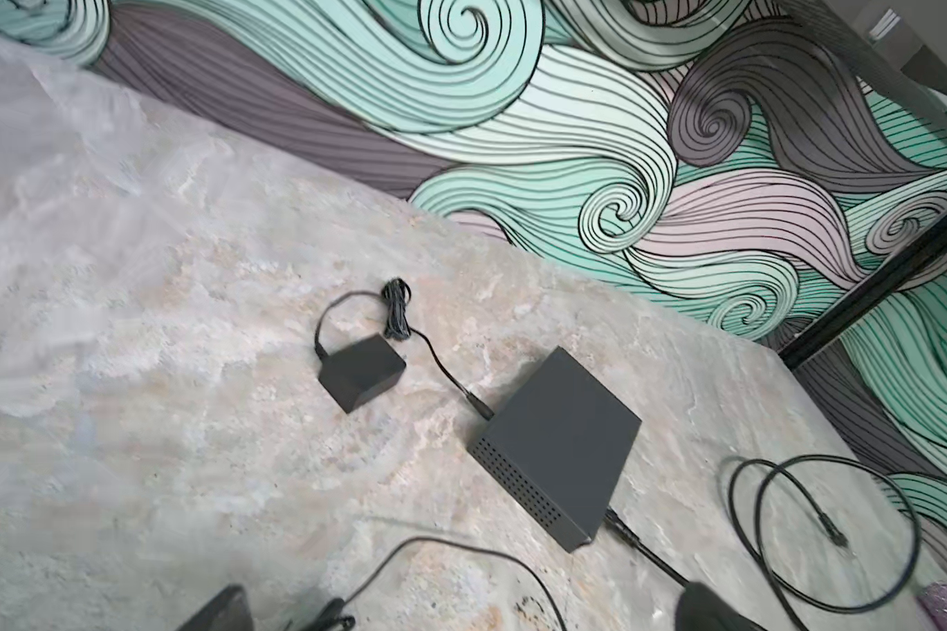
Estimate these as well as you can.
Question: If you want to line up with the small black adapter near (360,372), is it a left or a right move?
Answer: left

Question: Could you estimate how far the small black adapter near (360,372) is from the camera, in centimeters?
Answer: 31.8

